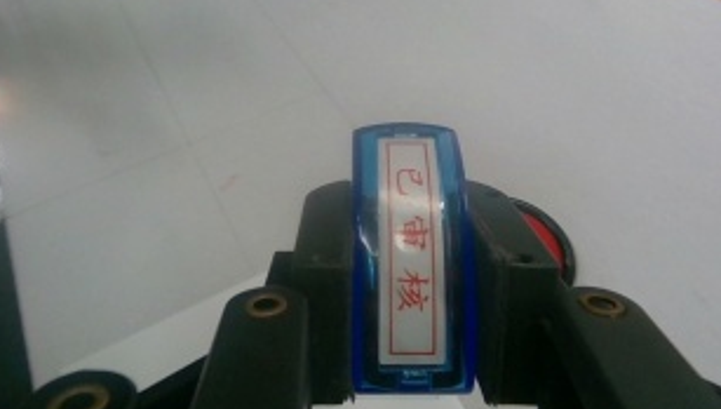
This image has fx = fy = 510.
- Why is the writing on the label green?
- The writing on the label is actually red, not green.
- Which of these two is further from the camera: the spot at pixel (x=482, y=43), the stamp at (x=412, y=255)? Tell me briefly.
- The spot at pixel (x=482, y=43) is farther.
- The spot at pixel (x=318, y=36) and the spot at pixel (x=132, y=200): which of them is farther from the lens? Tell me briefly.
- It would be the spot at pixel (x=318, y=36).
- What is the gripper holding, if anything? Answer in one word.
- Stamp
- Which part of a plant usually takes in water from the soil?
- The roots
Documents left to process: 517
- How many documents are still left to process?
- There are 517 documents left to process.
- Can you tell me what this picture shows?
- A black gripper holds a blue plastic stamp with a white label bearing red Chinese characters, above a pale surface with faint lines, and part of a round red and black object shows behind it.
